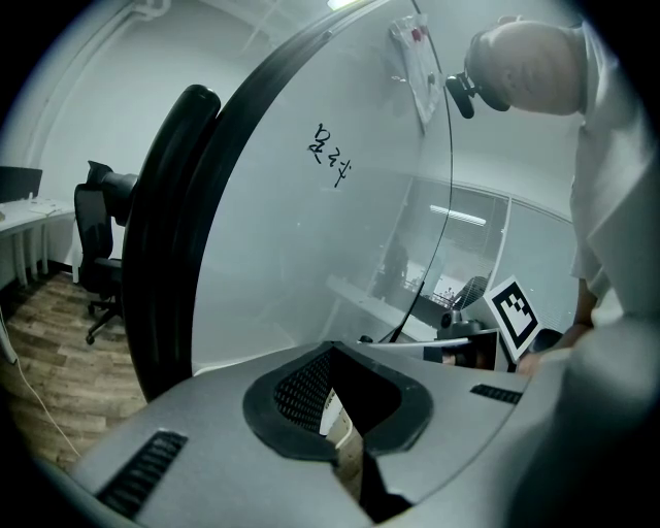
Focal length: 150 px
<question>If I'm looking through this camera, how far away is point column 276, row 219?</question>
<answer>~0.096 meters</answer>
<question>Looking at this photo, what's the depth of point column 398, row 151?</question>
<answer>~0.174 meters</answer>
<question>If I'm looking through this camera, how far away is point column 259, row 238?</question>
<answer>~0.093 meters</answer>
